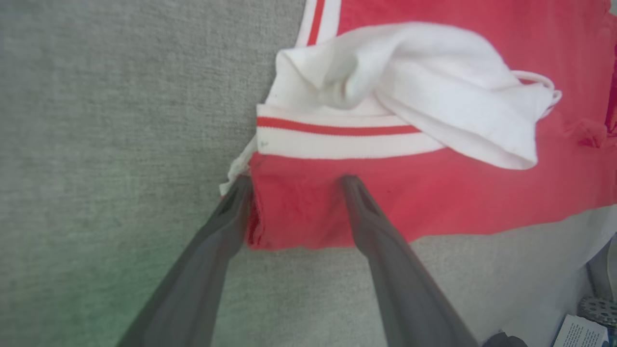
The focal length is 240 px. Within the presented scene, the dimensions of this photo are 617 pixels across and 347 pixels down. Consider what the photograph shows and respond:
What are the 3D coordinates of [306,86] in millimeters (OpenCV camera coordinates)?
(0, -33, 101)

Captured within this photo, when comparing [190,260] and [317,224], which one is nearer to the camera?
[190,260]

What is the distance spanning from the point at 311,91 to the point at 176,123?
2.15 inches

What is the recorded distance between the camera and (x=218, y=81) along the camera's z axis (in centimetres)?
8.9

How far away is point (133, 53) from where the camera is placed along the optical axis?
0.078 metres

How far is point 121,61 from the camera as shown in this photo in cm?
7.7

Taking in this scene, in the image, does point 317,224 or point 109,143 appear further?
point 317,224

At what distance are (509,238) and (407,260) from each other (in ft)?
0.663

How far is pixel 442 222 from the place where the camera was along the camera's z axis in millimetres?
156

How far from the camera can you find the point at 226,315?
0.104 meters

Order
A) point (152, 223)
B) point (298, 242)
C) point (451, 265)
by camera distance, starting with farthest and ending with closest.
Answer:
point (451, 265), point (298, 242), point (152, 223)

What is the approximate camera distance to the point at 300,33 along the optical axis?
98 millimetres

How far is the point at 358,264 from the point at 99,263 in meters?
0.115

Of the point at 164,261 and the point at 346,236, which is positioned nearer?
the point at 164,261

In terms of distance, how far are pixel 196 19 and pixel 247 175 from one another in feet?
0.198

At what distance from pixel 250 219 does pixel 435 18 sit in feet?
0.455

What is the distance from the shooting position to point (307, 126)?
105mm

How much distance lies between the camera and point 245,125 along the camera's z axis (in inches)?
3.75

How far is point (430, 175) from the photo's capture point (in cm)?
13.8

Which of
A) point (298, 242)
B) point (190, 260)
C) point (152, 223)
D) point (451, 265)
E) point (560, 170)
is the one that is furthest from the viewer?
point (560, 170)

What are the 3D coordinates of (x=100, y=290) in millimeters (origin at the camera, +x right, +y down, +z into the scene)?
(-75, 46, 83)

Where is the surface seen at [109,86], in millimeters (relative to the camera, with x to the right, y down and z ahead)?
(-66, -26, 77)

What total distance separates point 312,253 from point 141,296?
72 millimetres
